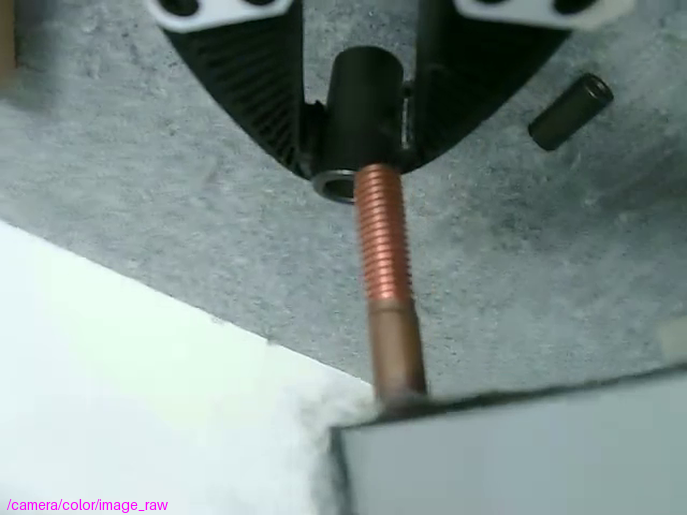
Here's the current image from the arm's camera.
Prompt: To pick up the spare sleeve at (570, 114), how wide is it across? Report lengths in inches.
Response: 0.7

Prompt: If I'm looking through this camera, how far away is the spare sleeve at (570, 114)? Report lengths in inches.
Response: 8.7

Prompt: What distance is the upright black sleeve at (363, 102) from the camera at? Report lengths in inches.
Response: 4.6

